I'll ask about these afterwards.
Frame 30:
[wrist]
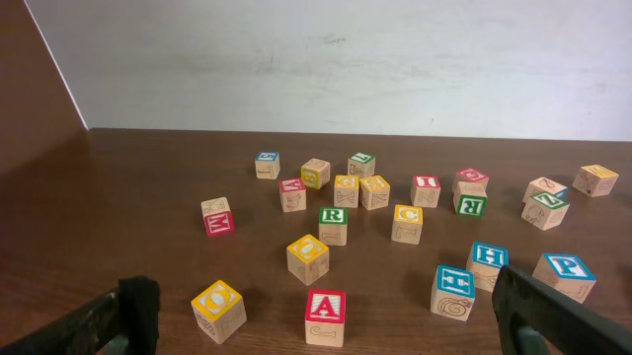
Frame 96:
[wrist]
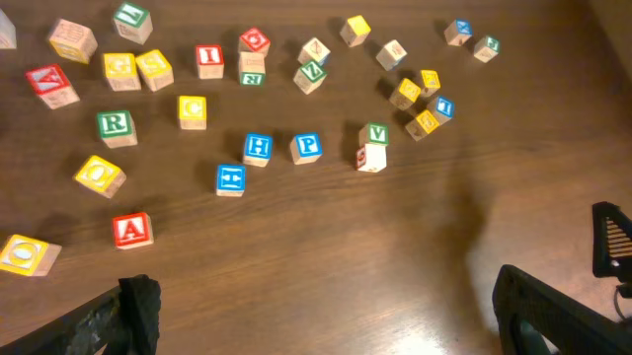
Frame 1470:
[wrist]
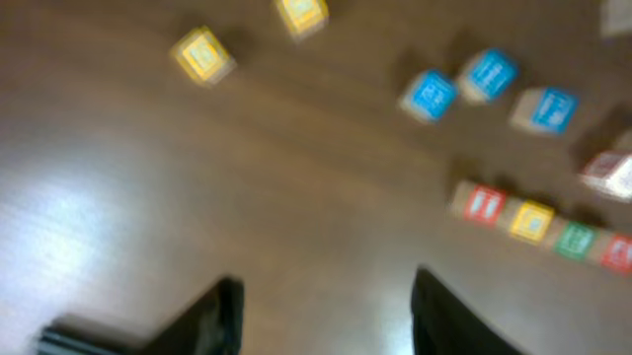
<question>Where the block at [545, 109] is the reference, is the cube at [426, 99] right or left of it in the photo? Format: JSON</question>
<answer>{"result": "left"}</answer>
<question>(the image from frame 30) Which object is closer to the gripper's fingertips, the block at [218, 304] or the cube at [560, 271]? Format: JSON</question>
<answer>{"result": "block"}</answer>
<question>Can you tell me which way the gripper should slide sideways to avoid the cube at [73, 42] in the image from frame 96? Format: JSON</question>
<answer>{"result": "right"}</answer>
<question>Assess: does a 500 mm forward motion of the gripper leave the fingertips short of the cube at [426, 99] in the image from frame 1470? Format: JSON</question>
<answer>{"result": false}</answer>
